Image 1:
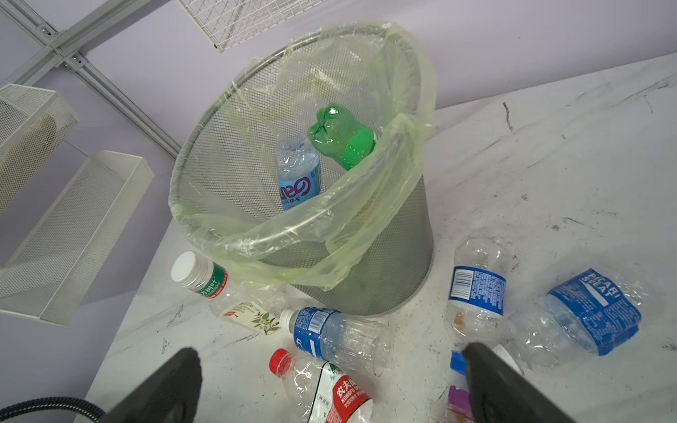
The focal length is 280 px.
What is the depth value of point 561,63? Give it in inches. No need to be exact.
Looks like 20 inches.

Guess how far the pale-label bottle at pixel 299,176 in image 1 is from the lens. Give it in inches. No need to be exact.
Looks like 15 inches.

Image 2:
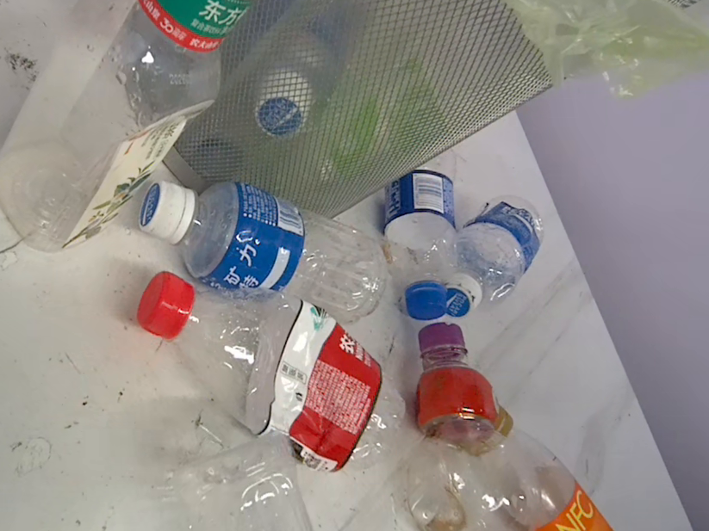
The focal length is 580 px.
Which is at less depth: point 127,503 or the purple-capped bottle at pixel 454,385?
It looks like point 127,503 is nearer.

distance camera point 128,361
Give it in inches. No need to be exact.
Depth: 12 inches.

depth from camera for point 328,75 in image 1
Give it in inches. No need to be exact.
The depth is 14 inches.

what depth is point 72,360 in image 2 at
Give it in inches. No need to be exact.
11 inches.

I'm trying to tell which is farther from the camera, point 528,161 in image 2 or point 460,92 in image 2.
Point 528,161 in image 2 sits farther back.

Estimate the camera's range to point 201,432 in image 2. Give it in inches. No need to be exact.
That's 12 inches.

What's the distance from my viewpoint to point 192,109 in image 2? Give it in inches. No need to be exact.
It's roughly 9 inches from the lens.

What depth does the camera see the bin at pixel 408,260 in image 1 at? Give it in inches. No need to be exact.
The bin at pixel 408,260 in image 1 sits about 13 inches away.

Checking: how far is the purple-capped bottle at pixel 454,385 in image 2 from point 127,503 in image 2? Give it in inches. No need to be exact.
Around 9 inches.

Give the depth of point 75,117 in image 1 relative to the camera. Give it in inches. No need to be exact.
The camera is 20 inches from point 75,117 in image 1.

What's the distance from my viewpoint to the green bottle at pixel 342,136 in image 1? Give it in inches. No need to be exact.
About 14 inches from the camera.

